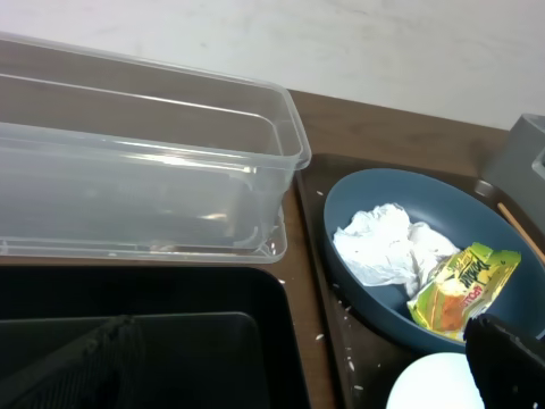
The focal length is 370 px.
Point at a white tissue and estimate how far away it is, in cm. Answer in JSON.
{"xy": [392, 250], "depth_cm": 32.5}
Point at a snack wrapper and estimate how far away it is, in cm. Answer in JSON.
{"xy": [470, 277], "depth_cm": 32.5}
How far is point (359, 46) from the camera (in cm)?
58.4
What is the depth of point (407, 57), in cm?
60.7
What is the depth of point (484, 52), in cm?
62.6
